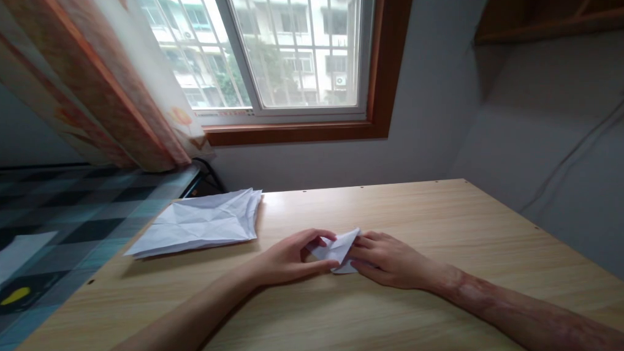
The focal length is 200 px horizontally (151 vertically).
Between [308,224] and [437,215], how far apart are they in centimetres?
32.0

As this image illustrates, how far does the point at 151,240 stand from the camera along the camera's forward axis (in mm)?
425

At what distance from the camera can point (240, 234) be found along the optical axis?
0.426 m

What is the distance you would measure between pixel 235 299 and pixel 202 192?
850 millimetres

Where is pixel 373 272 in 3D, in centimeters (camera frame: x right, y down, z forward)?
(10.1, 21.6, 29.1)

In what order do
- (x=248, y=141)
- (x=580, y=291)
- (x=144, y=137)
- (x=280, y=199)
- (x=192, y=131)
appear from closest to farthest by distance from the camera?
(x=580, y=291) < (x=280, y=199) < (x=144, y=137) < (x=192, y=131) < (x=248, y=141)

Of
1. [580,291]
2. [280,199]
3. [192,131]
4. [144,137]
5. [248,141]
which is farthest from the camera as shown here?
[248,141]

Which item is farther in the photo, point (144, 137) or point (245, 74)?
point (245, 74)

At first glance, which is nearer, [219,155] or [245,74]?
[245,74]

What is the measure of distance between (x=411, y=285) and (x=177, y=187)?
38.38 inches

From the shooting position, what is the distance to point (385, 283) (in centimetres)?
27.3

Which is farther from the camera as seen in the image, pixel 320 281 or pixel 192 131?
pixel 192 131

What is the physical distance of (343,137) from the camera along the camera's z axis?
1117mm

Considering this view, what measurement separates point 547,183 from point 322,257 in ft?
3.410

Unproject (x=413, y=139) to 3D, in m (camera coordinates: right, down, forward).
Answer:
(0.589, -0.278, 1.085)

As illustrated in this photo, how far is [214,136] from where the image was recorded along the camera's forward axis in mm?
1129

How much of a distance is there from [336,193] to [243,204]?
0.250m

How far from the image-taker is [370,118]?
1075mm

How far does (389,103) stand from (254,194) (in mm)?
900

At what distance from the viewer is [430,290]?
0.246 metres

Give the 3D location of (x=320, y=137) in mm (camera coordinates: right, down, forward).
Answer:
(59, -270, 1118)

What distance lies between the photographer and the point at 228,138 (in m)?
1.142

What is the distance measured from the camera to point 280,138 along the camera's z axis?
1.135 m
